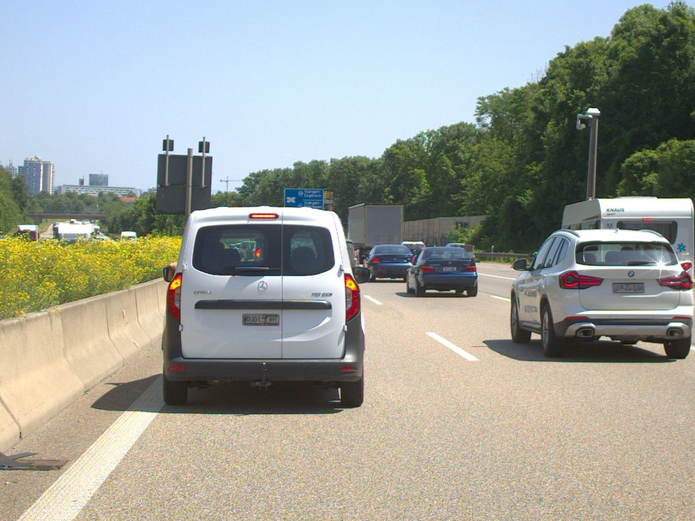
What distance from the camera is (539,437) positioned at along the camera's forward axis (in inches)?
483

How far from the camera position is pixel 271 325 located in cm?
1315

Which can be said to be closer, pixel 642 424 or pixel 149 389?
pixel 642 424

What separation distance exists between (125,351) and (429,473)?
8.20 m

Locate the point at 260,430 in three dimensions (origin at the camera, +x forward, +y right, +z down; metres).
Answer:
(12.43, -0.69, 1.34)

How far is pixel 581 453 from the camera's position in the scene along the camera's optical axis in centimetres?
1124

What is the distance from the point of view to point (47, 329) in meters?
13.5

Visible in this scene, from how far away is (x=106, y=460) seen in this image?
1065 cm

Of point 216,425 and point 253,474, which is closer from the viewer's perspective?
point 253,474

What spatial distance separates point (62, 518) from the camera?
8.43m

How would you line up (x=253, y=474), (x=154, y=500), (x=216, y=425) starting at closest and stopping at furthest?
1. (x=154, y=500)
2. (x=253, y=474)
3. (x=216, y=425)

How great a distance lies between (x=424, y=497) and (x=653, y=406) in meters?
5.76

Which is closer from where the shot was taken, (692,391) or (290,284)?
(290,284)

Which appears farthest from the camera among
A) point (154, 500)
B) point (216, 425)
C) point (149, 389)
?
point (149, 389)

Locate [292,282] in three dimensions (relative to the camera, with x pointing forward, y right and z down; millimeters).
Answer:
(13110, -455, 182)

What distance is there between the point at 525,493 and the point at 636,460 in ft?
5.85

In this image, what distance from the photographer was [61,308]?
581 inches

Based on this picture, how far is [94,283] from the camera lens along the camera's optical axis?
17.0 m

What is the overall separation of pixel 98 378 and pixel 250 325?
2801 millimetres

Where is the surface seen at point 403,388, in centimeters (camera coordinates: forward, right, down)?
(1606, 57, 129)

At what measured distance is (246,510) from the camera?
8.75 m

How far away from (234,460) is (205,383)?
2.49 meters

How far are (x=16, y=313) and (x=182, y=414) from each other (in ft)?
6.15
